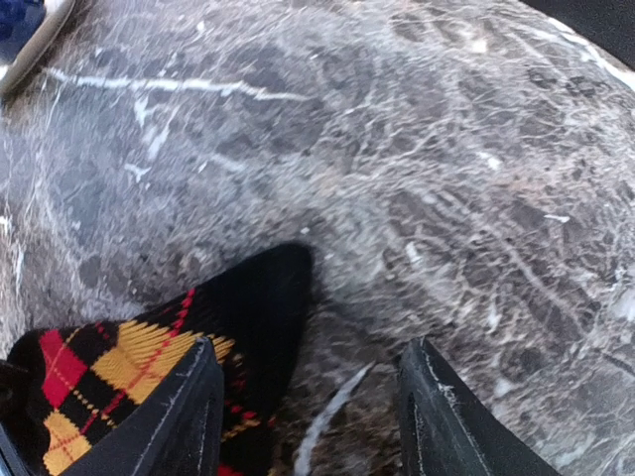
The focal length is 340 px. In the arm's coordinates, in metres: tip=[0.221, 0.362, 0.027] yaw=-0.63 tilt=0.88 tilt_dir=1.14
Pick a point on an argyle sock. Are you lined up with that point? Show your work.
Argyle sock: at (95, 371)
Going straight down, the gripper lands at: (327, 353)
Gap right in the picture ≈ -0.089 m
Gap up in the picture ≈ -0.014 m
Picture right, in the arm's axes = (cos(yaw), sin(yaw)) = (cos(-0.63), sin(-0.63)) = (0.808, -0.589)
Picture up, in the arm's axes = (-sin(yaw), cos(yaw)) = (0.589, 0.808)
Move = gap right × picture right + gap up × picture up = -0.089 × (0.808, -0.589) + (-0.014) × (0.589, 0.808) = (-0.080, 0.041) m
Goal = tip + move = (0.221, 0.362) + (-0.080, 0.041) = (0.141, 0.403) m
Distance to move = √((-0.080)² + 0.041²) = 0.090 m
Lined up (within 0.02 m)? 0.090 ≥ 0.02, so no
